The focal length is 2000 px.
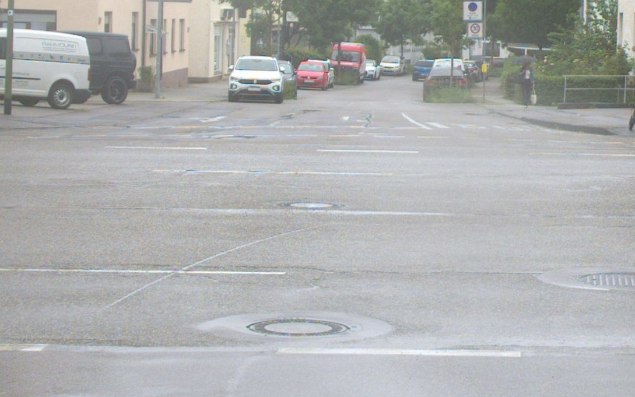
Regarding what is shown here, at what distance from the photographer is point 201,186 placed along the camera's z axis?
74.7 ft

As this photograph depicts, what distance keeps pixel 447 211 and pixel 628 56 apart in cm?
5558

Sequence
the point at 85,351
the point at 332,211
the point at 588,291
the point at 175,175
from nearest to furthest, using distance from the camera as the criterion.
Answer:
1. the point at 85,351
2. the point at 588,291
3. the point at 332,211
4. the point at 175,175

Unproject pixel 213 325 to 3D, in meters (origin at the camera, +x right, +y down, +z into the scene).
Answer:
(-0.71, 0.86, 13.69)

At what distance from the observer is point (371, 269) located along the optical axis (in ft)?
53.7

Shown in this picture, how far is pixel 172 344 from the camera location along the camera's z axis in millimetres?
12839

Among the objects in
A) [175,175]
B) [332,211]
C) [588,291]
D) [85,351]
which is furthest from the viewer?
[175,175]

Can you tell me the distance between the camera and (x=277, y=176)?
951 inches

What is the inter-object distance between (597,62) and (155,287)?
63728 millimetres

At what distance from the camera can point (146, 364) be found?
12.1 metres

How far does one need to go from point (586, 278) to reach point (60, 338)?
4.68m

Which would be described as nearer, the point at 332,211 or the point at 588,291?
the point at 588,291

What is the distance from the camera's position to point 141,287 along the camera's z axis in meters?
15.4

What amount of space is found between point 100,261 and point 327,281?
204 centimetres

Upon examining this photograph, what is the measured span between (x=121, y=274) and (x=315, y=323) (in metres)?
2.71

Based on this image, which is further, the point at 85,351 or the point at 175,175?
the point at 175,175

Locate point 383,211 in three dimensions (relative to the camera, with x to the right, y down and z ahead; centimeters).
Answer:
(69, 13, 2080)

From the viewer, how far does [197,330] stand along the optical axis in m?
13.3

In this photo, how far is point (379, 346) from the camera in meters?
13.0

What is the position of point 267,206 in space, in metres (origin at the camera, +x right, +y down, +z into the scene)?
(-0.52, 0.09, 21.03)

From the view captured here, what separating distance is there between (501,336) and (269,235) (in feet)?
18.0

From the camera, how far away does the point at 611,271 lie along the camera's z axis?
52.8 ft
